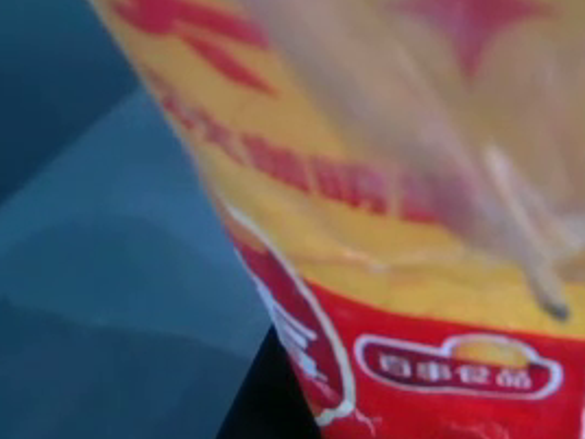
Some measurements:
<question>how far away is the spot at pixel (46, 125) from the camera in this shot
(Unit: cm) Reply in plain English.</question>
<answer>The range from the camera to the spot at pixel (46, 125) is 30.0 cm.</answer>
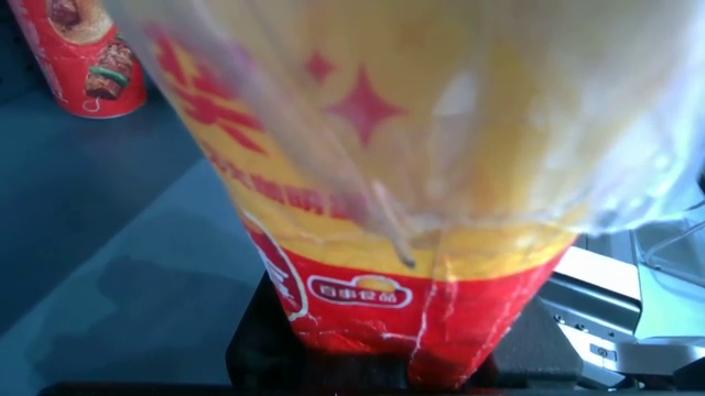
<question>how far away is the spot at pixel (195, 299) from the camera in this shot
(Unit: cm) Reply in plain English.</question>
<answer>The range from the camera to the spot at pixel (195, 299) is 22.4 cm.</answer>
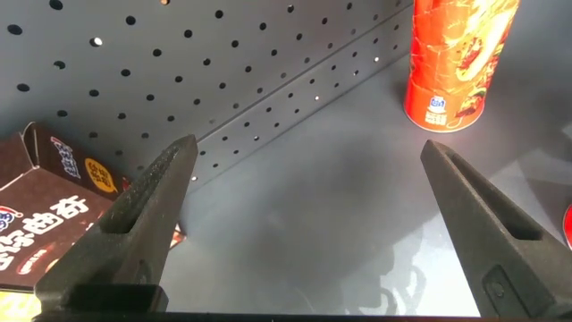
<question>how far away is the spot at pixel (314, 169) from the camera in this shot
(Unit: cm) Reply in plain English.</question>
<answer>The range from the camera to the spot at pixel (314, 169) is 28.1 cm.</answer>
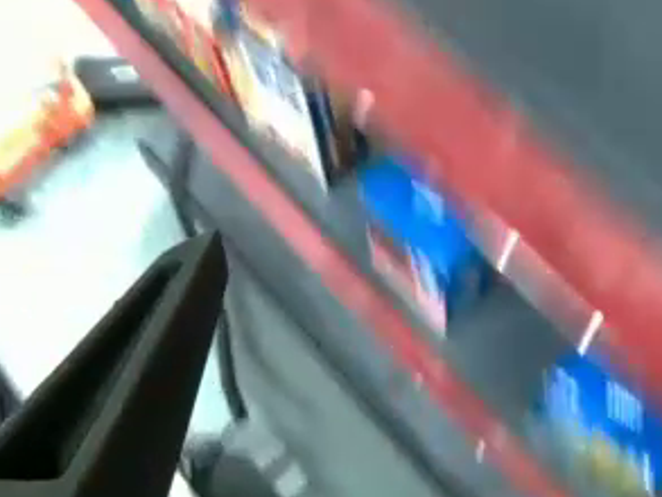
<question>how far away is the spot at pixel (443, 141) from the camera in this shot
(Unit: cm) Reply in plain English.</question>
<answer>The range from the camera to the spot at pixel (443, 141) is 25.3 cm.</answer>
